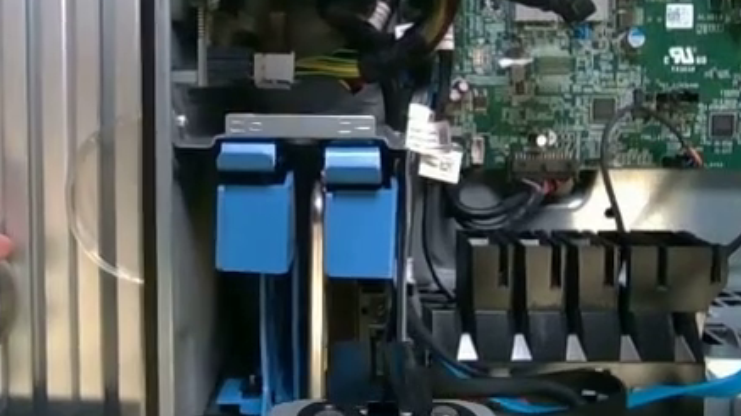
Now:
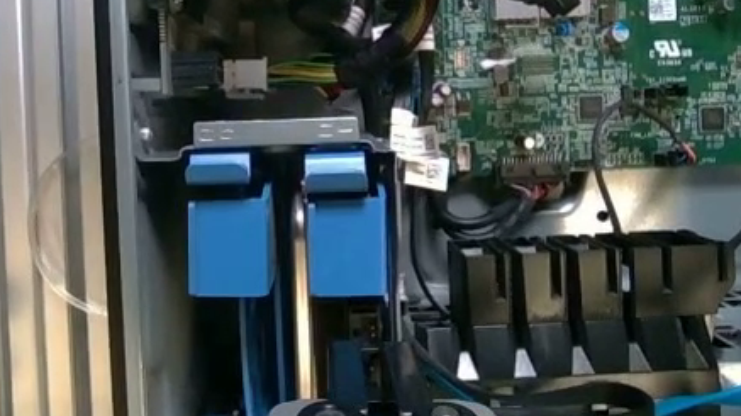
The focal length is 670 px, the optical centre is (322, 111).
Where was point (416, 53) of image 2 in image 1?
[436, 52]
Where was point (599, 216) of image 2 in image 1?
[606, 213]
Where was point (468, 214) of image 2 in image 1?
[479, 205]
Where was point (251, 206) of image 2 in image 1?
[275, 192]
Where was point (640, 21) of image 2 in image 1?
[656, 27]
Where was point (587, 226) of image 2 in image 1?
[593, 222]
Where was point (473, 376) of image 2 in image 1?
[473, 356]
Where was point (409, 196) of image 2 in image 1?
[422, 186]
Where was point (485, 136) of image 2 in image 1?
[500, 131]
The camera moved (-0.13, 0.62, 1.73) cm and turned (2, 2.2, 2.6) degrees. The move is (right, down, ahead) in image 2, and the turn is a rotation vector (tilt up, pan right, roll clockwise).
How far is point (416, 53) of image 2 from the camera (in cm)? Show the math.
Match in image 1: (436, 52)
Lens distortion: small
Corrected for the turn = (436, 52) rotated by (-2, -2.2, -2.6) degrees = (407, 71)
Shift in y = 71 − 53 = 18 px
Pixels from centre = 71 − 111 = -40 px
Depth = (focal length × move down − pixels from centre × move ahead) ÷ shift = (670 × 0.62 − (-40) × 1.73) ÷ 18 = (415.4 − (-69.2)) ÷ 18 = 484.6 ÷ 18 = 26.9 cm
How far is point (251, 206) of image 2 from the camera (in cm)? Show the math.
Match in image 1: (275, 192)
Lens distortion: small
Corrected for the turn = (275, 192) rotated by (-2, -2.2, -2.6) degrees = (253, 219)
Shift in y = 219 − 206 = 13 px
Pixels from centre = 219 − 111 = 108 px
Depth = (focal length × move down − pixels from centre × move ahead) ÷ shift = (670 × 0.62 − 108 × 1.73) ÷ 13 = (415.4 − 186.84) ÷ 13 = 228.56 ÷ 13 = 17.6 cm
